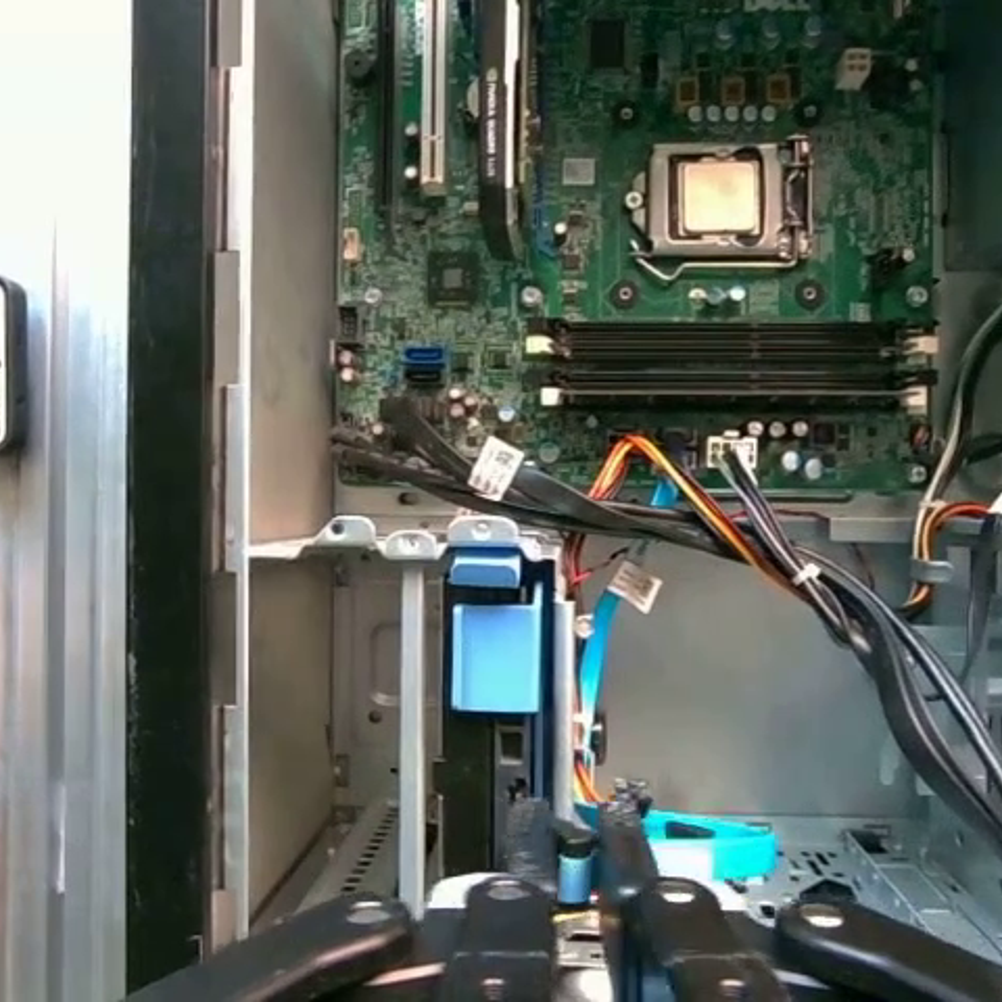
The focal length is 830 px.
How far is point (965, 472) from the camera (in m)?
0.340
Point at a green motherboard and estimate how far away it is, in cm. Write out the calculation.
Location: (698, 272)
Opposite edges: (341, 247), (932, 247)
Size in the image = 932 - 341 = 591 px
Physical size ≈ 24.2 cm
Distance = focal length · physical size / size in the image = 830 · 24.2 / 591 = 34.0 cm
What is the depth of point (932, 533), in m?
0.312
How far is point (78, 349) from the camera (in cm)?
36.8
